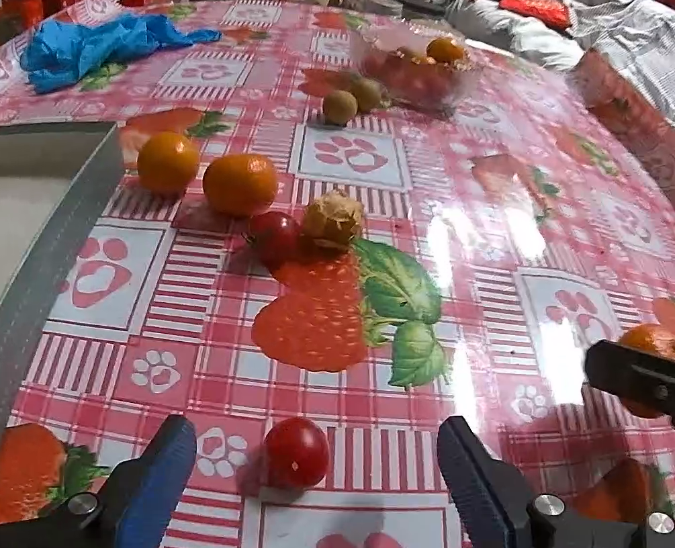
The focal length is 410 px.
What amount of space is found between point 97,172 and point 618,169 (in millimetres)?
473

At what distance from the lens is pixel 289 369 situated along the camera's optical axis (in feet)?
0.512

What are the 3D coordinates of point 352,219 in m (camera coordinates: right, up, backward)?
(0.007, 0.025, -0.188)

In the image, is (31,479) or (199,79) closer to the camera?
(31,479)

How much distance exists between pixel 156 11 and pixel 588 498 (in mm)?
701

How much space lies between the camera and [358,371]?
0.527 ft

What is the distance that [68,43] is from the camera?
32.4 cm

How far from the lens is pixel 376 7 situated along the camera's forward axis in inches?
25.14

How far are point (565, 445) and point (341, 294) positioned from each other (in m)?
0.123

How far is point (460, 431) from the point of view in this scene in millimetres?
103

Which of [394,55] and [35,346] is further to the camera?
[394,55]

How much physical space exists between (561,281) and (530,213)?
0.200ft

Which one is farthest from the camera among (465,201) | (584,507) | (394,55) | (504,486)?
(394,55)

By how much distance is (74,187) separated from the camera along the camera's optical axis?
16.0 centimetres

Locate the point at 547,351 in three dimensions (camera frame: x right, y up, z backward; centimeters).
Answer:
(10.4, -3.6, -18.3)

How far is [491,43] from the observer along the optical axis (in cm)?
178.3

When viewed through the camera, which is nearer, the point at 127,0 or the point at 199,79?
the point at 199,79

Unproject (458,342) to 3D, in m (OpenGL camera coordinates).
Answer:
(0.054, -0.030, -0.178)

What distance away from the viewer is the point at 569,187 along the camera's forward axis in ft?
1.001

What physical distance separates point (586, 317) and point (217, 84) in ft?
1.051

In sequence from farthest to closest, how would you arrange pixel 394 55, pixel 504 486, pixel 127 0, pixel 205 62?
pixel 127 0, pixel 205 62, pixel 394 55, pixel 504 486

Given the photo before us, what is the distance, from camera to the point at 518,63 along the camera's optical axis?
1.821ft

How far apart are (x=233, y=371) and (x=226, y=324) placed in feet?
0.073
